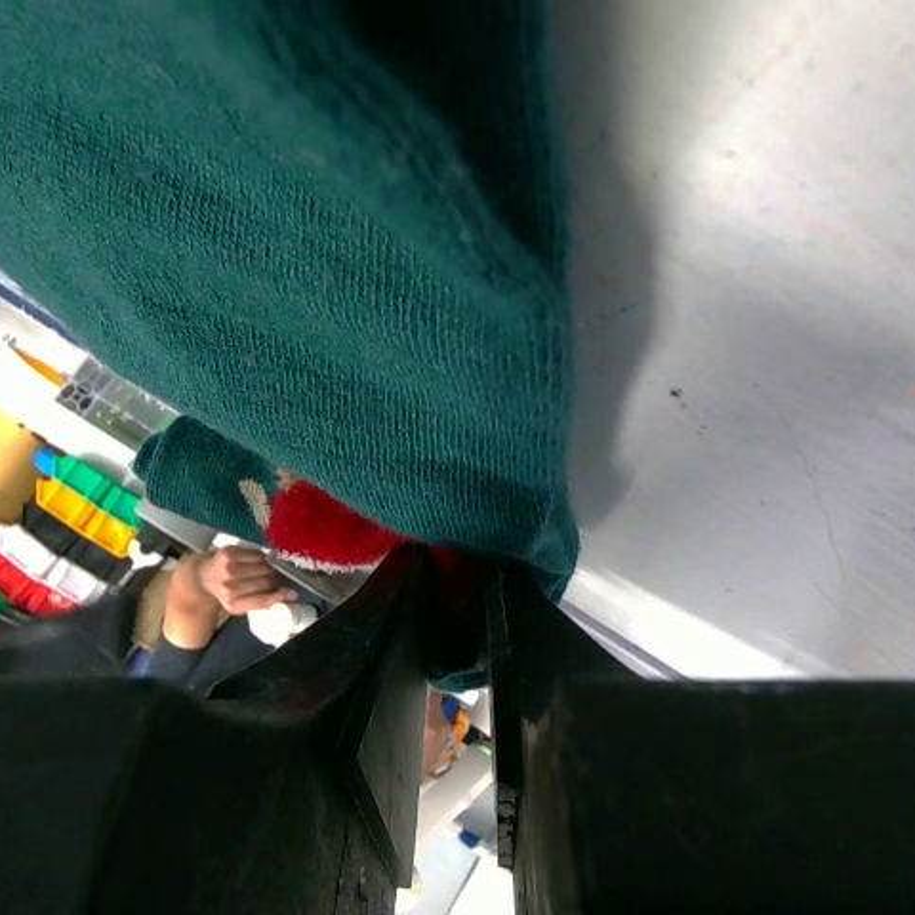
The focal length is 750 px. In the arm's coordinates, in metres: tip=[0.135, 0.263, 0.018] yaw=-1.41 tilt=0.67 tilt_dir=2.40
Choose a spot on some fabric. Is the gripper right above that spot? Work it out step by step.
Fabric: at (286, 208)
Going straight down, the gripper lands at: (483, 509)
Gap right in the image ≈ -0.018 m
Gap up in the image ≈ 0.088 m
Image right, in the arm's axes = (cos(yaw), sin(yaw)) = (cos(-1.41), sin(-1.41)) = (0.160, -0.987)
Image up, in the arm's axes = (-sin(yaw), cos(yaw)) = (0.987, 0.160)
Move = gap right · image right + gap up · image up = -0.018 · (0.160, -0.987) + 0.088 · (0.987, 0.160) = (0.084, 0.032) m
Target = tip + move = (0.135, 0.263) + (0.084, 0.032) = (0.219, 0.295) m
Length of the move = √(0.084² + 0.032²) = 0.090 m
Lined up (within 0.02 m)? 0.090 ≥ 0.02, so no
